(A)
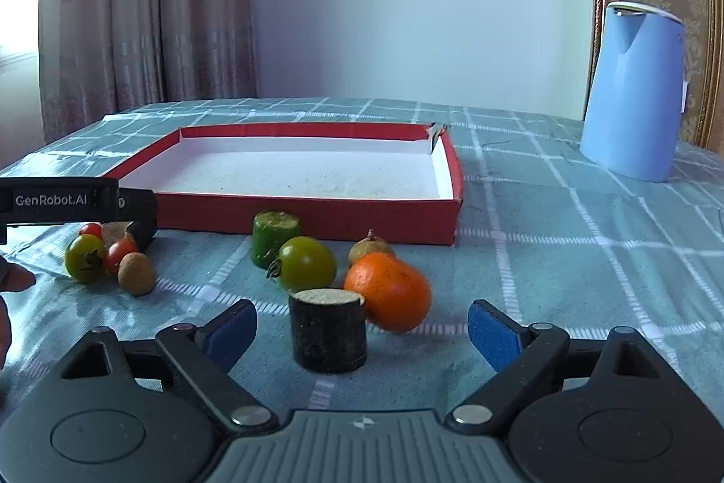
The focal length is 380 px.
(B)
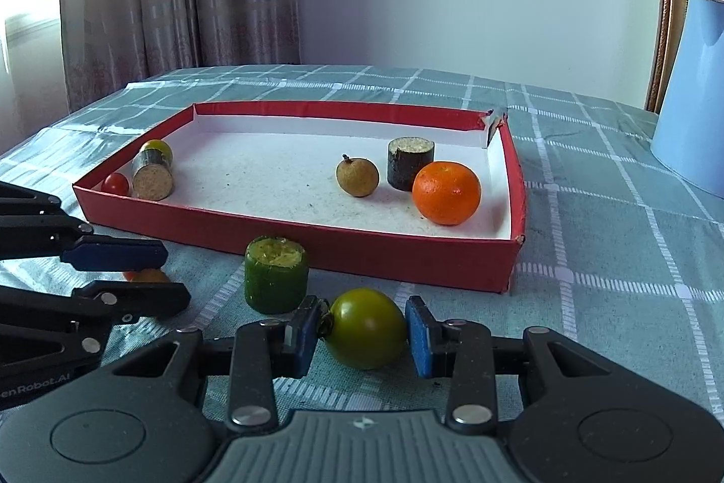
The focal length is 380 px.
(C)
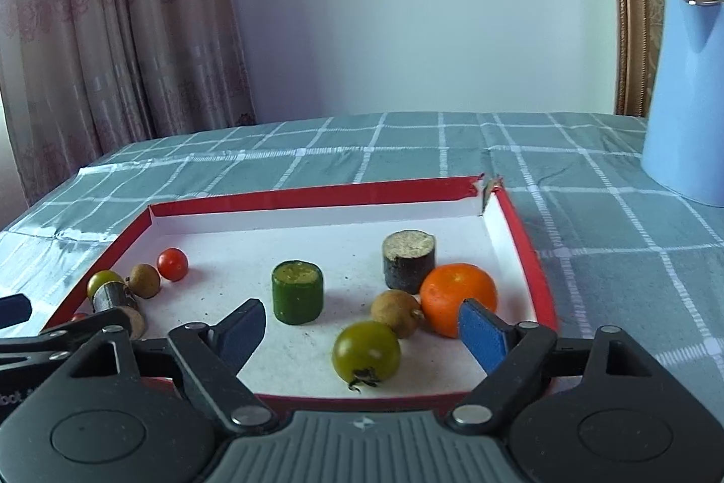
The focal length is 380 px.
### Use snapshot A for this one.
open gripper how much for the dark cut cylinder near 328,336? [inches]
Probably around 1.3 in.

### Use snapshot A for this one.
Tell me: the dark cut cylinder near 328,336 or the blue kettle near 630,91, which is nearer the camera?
The dark cut cylinder is nearer the lens.

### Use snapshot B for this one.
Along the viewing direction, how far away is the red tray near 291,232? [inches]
The depth is 7.4 in.

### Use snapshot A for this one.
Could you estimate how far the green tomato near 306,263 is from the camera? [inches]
7.9 in, roughly.

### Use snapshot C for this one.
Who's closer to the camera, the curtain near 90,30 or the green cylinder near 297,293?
The green cylinder is in front.

